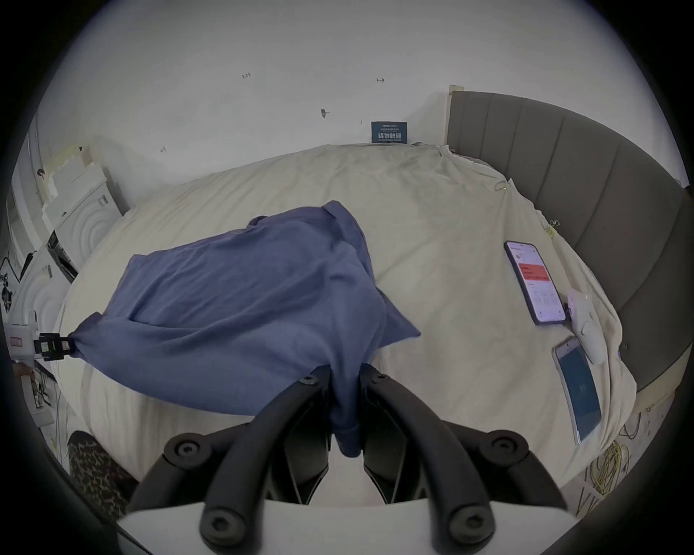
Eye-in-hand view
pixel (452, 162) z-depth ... 21.4 inches
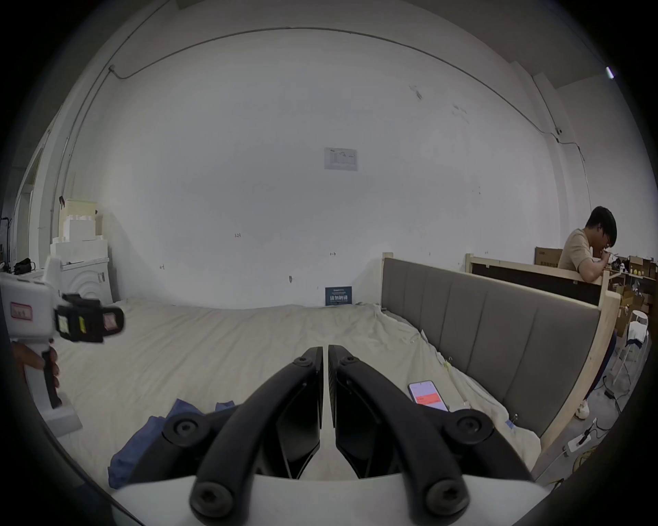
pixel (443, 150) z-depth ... 50.1 inches
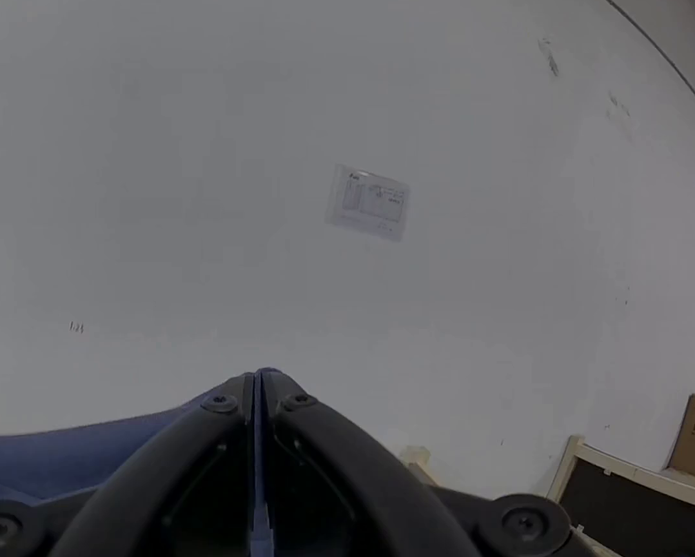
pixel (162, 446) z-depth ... 2.7 inches
